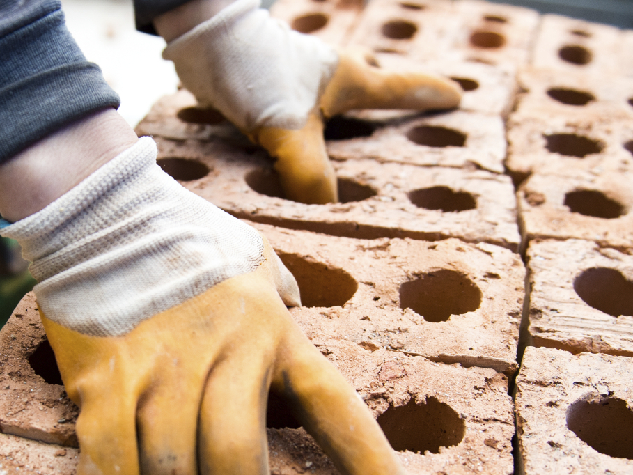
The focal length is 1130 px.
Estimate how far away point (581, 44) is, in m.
0.840
